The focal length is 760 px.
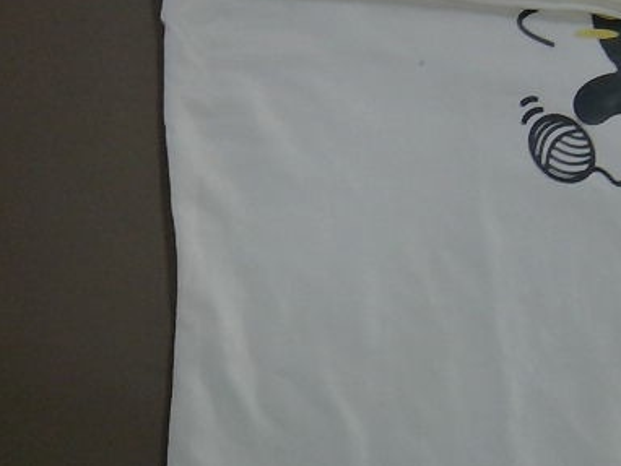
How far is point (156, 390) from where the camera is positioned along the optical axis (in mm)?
202

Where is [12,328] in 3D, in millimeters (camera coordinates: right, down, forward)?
(-77, 25, 194)

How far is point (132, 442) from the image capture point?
0.650 feet

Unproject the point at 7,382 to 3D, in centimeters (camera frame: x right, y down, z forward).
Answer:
(-7.7, 3.8, 19.2)

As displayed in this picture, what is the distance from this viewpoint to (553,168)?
250 mm

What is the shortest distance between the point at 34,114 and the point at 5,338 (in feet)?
0.197

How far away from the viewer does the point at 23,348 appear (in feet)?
0.636

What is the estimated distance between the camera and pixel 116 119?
8.27 inches

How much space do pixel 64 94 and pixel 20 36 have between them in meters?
0.020

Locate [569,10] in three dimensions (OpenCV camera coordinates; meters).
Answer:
(0.089, -0.077, 0.261)

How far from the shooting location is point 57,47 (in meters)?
0.209

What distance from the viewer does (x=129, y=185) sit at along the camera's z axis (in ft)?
0.676

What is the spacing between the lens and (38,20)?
0.209m

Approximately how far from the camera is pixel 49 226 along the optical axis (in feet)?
0.655
